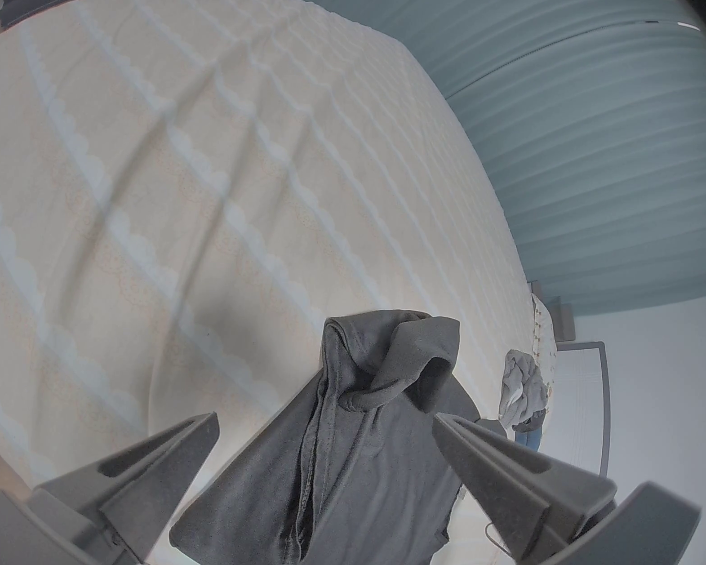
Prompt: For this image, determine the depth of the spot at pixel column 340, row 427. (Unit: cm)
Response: 17.9 centimeters

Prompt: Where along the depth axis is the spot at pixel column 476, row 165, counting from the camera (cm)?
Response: 85.9 centimeters

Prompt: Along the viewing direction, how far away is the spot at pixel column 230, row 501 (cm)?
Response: 10.4 centimeters

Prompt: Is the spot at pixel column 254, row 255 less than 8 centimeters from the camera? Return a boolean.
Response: false

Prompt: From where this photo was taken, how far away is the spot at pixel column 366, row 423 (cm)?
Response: 19.7 centimeters

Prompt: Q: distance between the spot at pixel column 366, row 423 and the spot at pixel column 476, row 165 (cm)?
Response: 102.6 centimeters

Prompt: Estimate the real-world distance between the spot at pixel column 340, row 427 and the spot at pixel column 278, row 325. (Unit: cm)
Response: 10.4 centimeters

